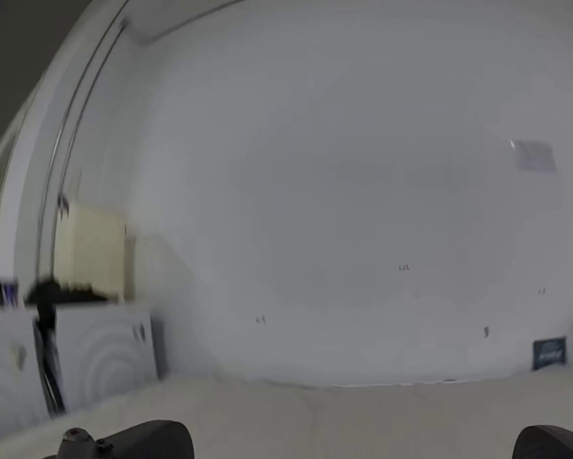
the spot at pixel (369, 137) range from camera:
105.0 centimeters
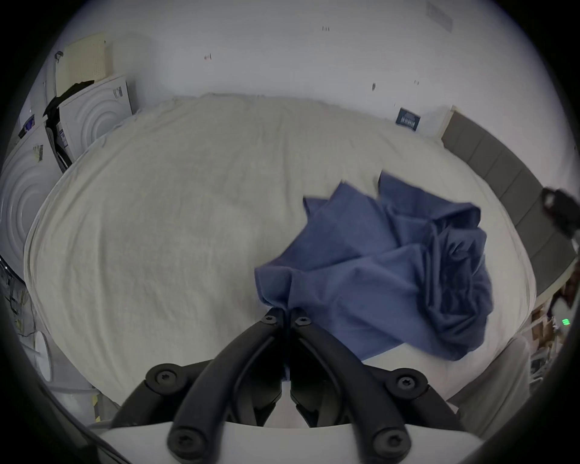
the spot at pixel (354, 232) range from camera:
18.8 centimeters
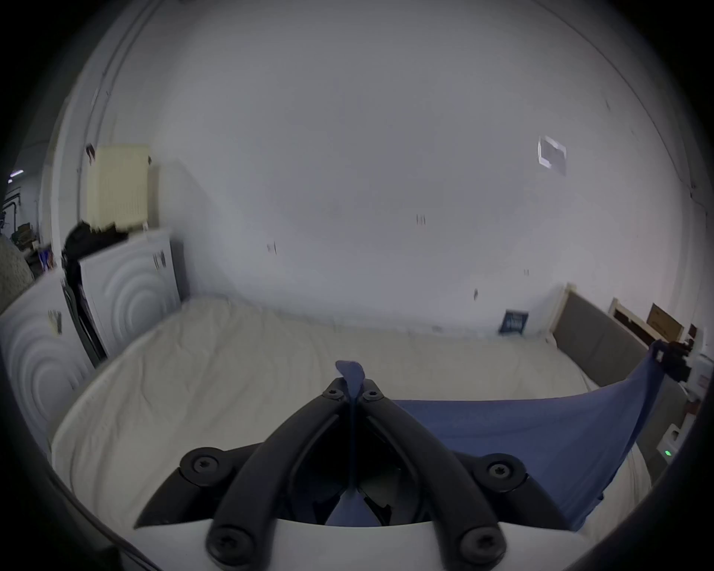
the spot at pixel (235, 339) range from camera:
76.0 centimeters
